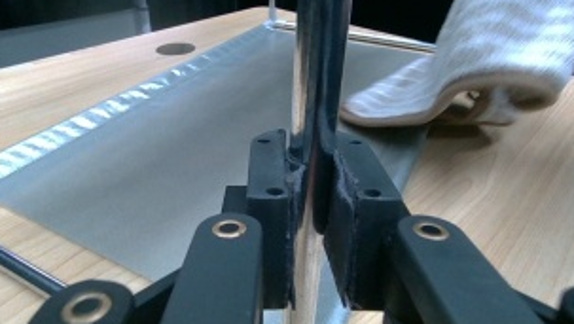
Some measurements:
**Tell me: the point at (72, 48) or the point at (465, 33), which is nearer the camera?
[A] the point at (72, 48)
[B] the point at (465, 33)**
B

**How far back from the lens is the point at (321, 298)?
[A] 5 inches
[B] 14 inches
[C] 3 inches
[D] 8 inches**
D

**Give the depth of the point at (264, 36) relative to the camera.
[A] 15 inches
[B] 22 inches
[C] 33 inches**
B

**Estimate how far from the lens the point at (495, 74) is.
[A] 10 inches
[B] 19 inches**
A

**please estimate depth for the point at (269, 90)
[A] 10 inches
[B] 16 inches**
B

**i need the depth for the point at (383, 114)
[A] 8 inches
[B] 3 inches
[C] 13 inches
[D] 4 inches**
C

